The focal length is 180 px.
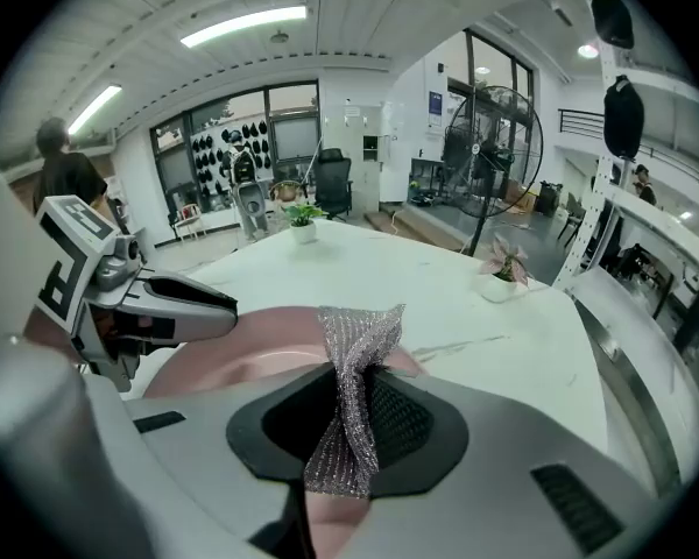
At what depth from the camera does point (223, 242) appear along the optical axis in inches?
93.22

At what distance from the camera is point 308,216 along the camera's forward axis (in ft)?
1.20

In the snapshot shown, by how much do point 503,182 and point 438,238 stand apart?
3.72 meters

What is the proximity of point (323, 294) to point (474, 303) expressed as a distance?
221mm

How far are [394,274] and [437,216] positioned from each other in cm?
242.8

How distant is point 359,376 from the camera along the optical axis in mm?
98

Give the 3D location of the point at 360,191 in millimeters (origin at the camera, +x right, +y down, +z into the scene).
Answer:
(184, -1479, 2754)

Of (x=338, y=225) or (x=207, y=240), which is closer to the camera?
(x=338, y=225)

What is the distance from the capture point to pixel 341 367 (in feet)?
0.33

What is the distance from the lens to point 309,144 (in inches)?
101.60

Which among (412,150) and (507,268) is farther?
(412,150)

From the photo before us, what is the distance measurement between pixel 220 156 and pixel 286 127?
133.9 centimetres

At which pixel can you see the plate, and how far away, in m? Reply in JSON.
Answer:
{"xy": [246, 338], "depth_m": 0.168}

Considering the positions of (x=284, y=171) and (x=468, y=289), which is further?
(x=284, y=171)

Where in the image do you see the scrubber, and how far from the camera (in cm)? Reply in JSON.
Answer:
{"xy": [354, 379], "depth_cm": 9.7}

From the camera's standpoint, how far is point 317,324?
6.93 inches

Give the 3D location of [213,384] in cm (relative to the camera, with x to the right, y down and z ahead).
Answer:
(-13.6, 10.6, 13.4)

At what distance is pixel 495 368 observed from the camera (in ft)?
0.46

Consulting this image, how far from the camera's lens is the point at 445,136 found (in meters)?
2.48
